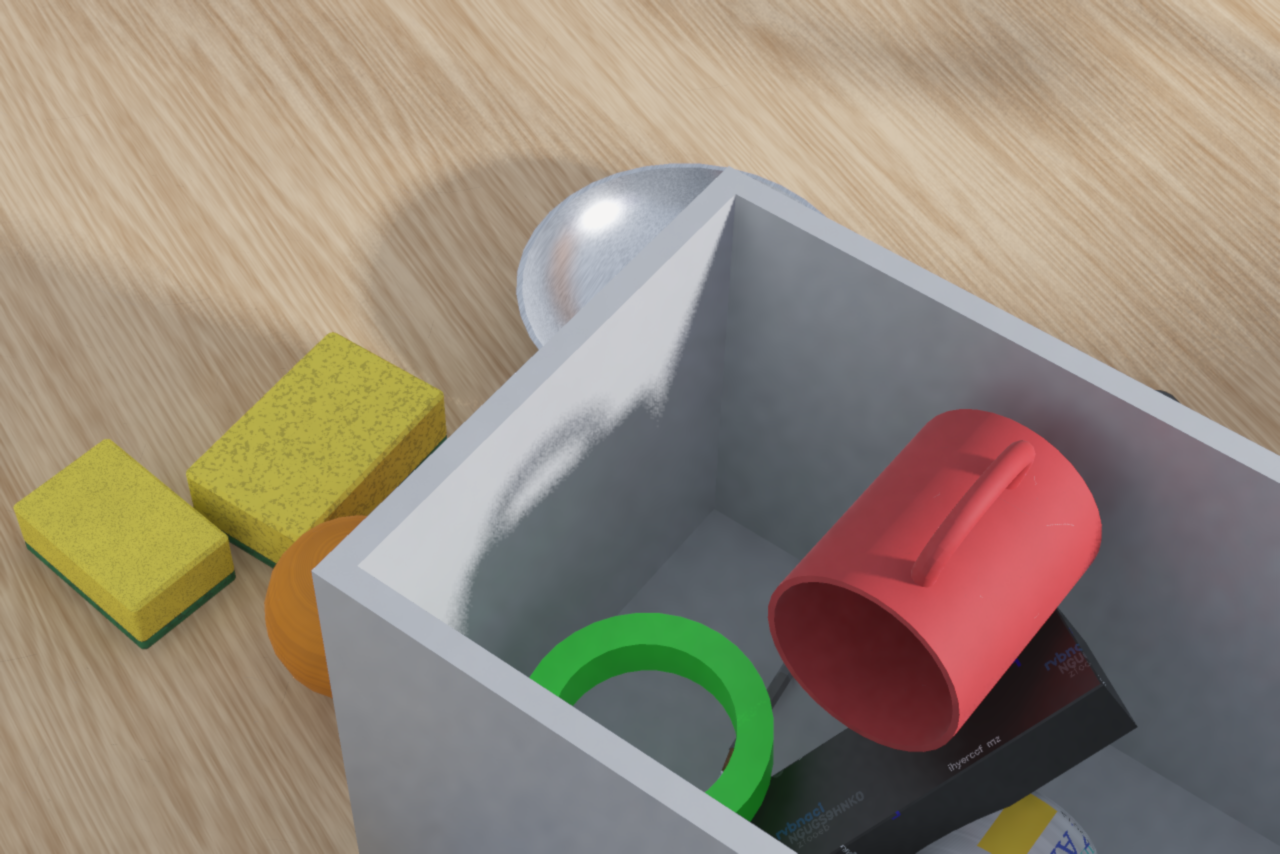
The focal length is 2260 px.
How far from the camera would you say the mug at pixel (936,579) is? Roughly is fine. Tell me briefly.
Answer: About 82 cm from the camera.
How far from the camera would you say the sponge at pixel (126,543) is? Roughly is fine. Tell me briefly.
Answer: About 105 cm from the camera.
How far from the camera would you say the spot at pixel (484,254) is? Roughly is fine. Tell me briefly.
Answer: About 121 cm from the camera.
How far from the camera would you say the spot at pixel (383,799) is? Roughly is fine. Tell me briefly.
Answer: About 92 cm from the camera.
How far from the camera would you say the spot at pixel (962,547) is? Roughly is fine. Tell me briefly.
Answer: About 84 cm from the camera.
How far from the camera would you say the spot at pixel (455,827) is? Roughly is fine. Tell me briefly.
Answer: About 89 cm from the camera.
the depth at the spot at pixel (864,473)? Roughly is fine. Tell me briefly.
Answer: Maybe 101 cm.
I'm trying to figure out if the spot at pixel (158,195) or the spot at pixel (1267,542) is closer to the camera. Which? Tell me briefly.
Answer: The spot at pixel (1267,542) is closest.
